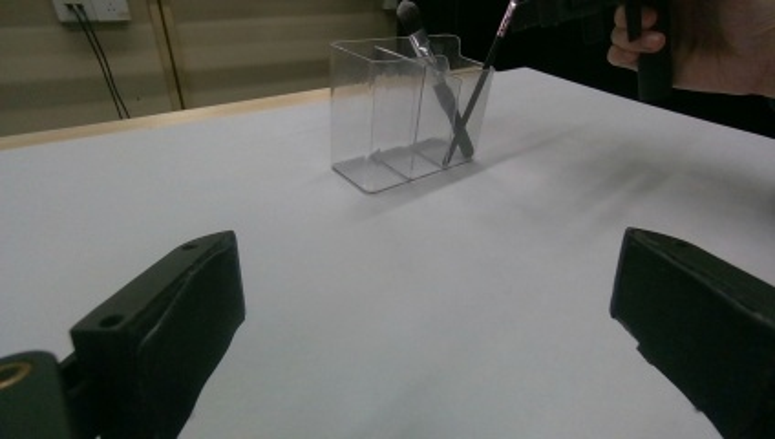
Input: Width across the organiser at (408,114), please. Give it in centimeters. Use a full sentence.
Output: For the organiser at (408,114), the width is 13.0 cm.
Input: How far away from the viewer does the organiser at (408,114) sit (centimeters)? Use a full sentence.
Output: Measured from the camera, the organiser at (408,114) is 28.8 cm away.
